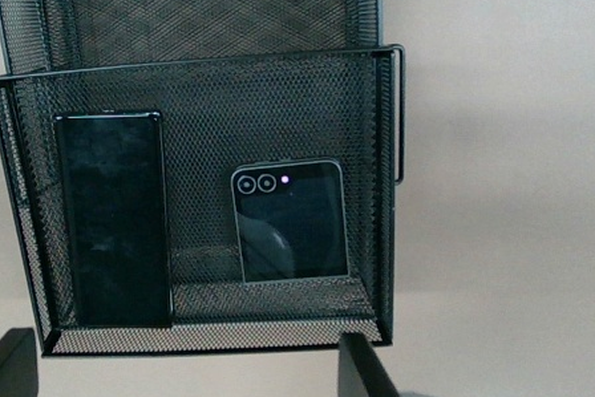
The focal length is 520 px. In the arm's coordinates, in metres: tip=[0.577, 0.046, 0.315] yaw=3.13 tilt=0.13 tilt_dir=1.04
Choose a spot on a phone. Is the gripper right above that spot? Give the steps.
Phone: at (112, 152)
Spot straight below the gripper: (233, 145)
Offset right in the picture ≈ -0.074 m
Offset up in the picture ≈ 0.022 m
Picture right, in the arm's axes = (cos(yaw), sin(yaw)) = (cos(3.13), sin(3.13)) = (-1.000, 0.012)
Picture up, in the arm's axes = (-sin(yaw), cos(yaw)) = (-0.012, -1.000)
Move = offset right × picture right + offset up × picture up = -0.074 × (-1.000, 0.012) + 0.022 × (-0.012, -1.000) = (0.074, -0.023) m
New position = tip + move = (0.577, 0.046) + (0.074, -0.023) = (0.651, 0.023) m
Distance to move = √(0.074² + (-0.023)²) = 0.077 m
Lined up (within 0.02 m)? 0.077 ≥ 0.02, so no
